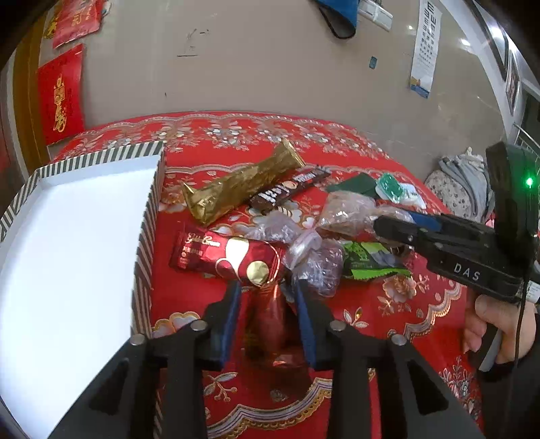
- How far does the red foil snack at (250, 261) lie from the point of view of this shot? No need to be exact.
- 131 millimeters.
- Would you mind estimating how wide the red foil snack at (250, 261) is? No need to be exact.
- 29 millimeters.
